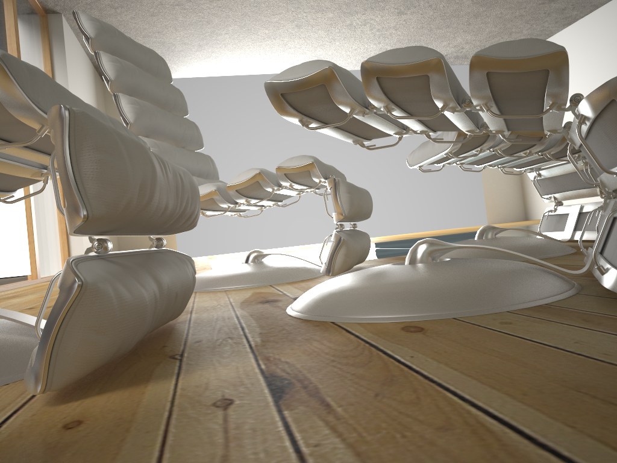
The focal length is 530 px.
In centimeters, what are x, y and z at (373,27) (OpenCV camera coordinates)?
(76, -218, 620)

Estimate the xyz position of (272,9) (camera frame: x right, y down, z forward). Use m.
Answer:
(-0.36, -2.09, 5.43)

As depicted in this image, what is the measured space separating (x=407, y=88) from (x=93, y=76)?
639 cm

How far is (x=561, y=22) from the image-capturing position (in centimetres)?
669

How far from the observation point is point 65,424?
0.47 meters

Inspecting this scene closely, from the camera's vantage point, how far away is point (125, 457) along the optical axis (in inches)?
14.9

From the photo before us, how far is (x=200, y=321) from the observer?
102 cm

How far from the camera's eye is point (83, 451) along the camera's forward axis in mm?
398

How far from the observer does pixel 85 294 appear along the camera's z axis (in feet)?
1.76

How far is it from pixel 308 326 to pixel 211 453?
0.47m

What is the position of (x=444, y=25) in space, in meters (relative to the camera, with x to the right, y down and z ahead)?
(1.63, -2.27, 6.38)

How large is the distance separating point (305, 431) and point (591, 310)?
506 mm

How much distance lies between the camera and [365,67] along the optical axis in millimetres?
800

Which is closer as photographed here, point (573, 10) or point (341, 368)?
point (341, 368)

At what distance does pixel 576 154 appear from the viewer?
167 centimetres

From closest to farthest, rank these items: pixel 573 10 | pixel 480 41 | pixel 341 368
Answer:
1. pixel 341 368
2. pixel 573 10
3. pixel 480 41

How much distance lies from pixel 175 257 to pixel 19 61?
1.53 feet

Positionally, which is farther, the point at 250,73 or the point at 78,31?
the point at 250,73

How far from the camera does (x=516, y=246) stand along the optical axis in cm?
162

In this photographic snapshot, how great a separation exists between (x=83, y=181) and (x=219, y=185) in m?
1.16

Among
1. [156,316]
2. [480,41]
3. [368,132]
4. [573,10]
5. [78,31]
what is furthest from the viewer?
[480,41]

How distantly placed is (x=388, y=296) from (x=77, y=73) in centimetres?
546

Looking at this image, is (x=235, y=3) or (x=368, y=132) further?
(x=235, y=3)
